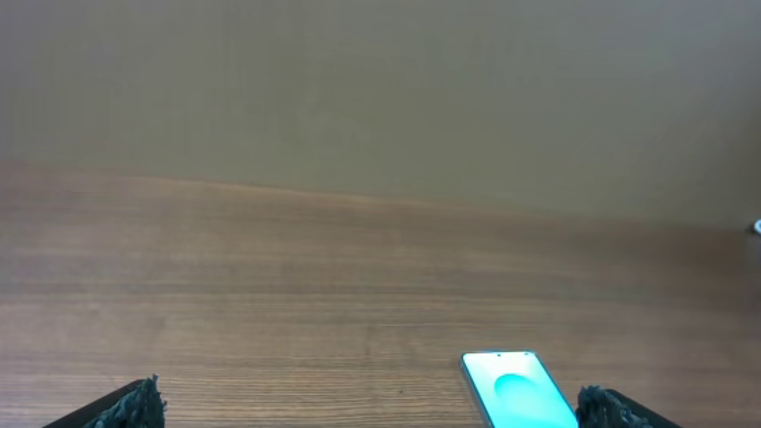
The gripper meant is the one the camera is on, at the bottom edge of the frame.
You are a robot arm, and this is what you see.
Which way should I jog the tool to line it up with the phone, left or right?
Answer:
To bring the tool in line with the phone, nudge it right.
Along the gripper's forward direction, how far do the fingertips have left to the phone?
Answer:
Along where the gripper points, the separation between its tips and the phone is 16.4 cm.
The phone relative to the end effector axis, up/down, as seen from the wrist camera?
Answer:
On the wrist cam picture, the phone is away from where the fingers aim, vertically, by 17.4 cm down.
